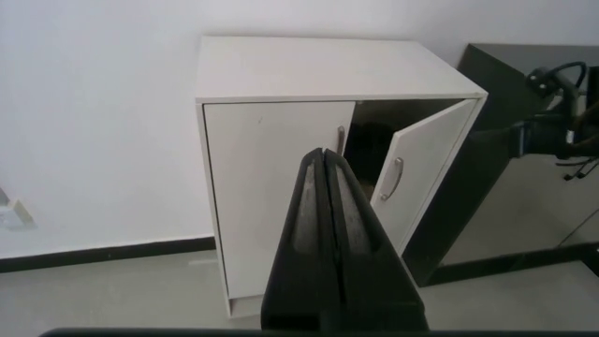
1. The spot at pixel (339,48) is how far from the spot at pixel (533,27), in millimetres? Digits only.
479
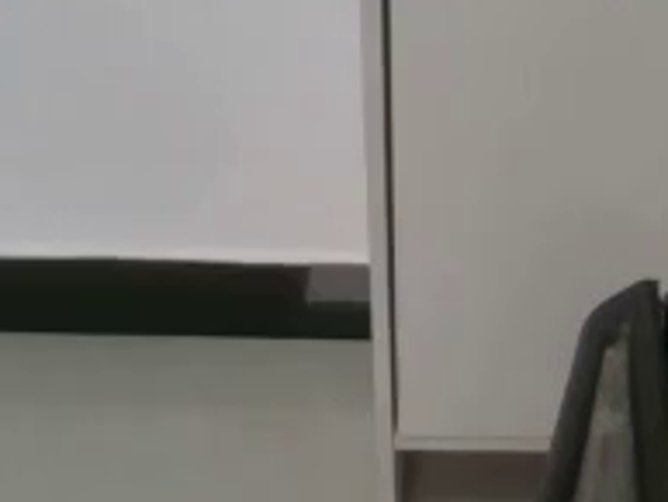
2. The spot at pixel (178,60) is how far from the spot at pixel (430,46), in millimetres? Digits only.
323
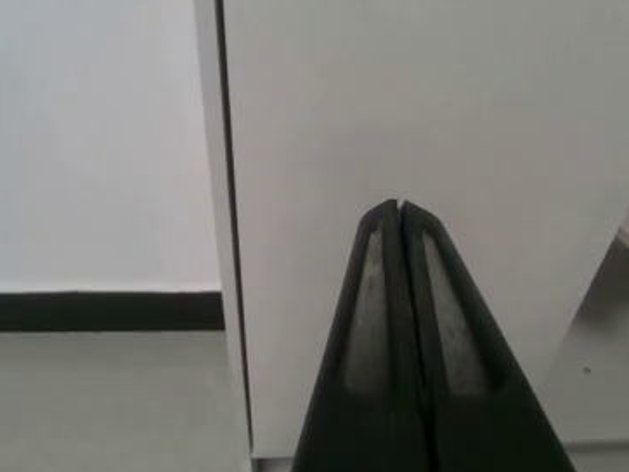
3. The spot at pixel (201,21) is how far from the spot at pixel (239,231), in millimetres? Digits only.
99
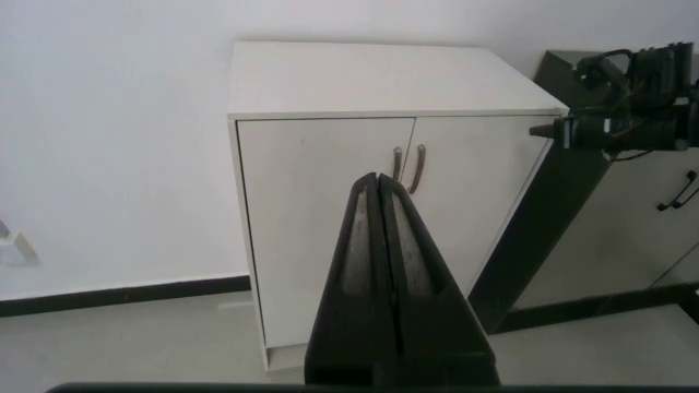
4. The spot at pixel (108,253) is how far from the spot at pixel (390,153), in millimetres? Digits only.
703
